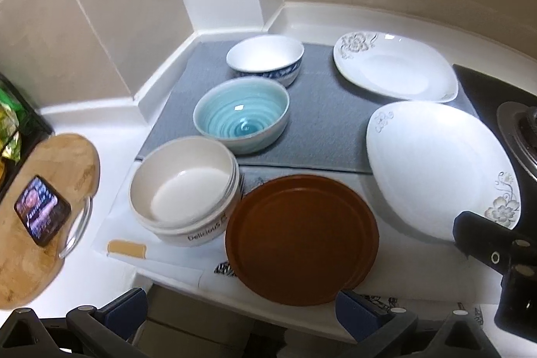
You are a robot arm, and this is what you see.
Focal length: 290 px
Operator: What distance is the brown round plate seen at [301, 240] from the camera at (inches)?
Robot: The depth is 10.8 inches.
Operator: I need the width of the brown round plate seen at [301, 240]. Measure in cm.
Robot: 14.6 centimetres, roughly.
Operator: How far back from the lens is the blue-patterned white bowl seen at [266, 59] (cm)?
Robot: Somewhere near 41.8 centimetres.
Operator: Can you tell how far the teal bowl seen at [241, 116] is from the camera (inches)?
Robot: 14.9 inches.
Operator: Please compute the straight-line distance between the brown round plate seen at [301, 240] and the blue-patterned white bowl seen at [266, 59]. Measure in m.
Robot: About 0.317 metres apart.
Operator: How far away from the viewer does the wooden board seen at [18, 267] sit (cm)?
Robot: 31.9 centimetres or so.
